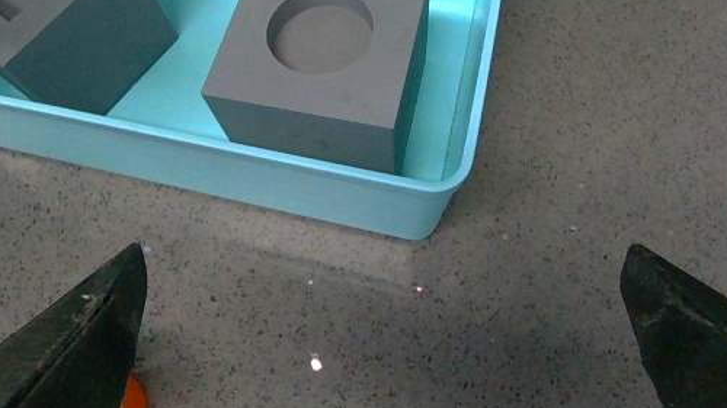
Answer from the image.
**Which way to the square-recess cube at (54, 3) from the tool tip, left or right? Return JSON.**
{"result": "left"}

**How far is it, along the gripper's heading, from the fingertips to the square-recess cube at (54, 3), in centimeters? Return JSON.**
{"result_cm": 21.6}

